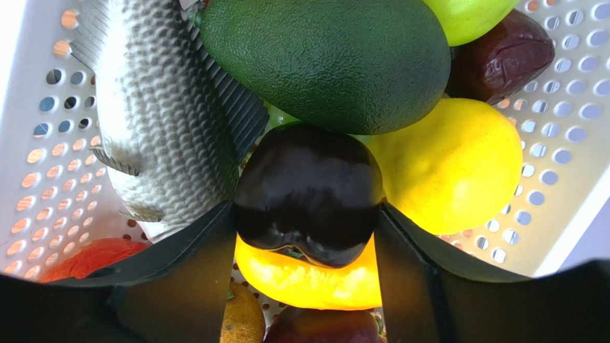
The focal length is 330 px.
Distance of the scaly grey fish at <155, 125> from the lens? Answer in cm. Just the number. 13.6
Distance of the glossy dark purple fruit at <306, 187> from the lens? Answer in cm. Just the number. 12.0
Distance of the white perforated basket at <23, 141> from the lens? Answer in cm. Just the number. 12.5
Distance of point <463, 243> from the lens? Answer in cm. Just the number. 19.6
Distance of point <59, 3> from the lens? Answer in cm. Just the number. 11.2
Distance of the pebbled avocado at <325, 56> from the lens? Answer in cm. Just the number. 10.9
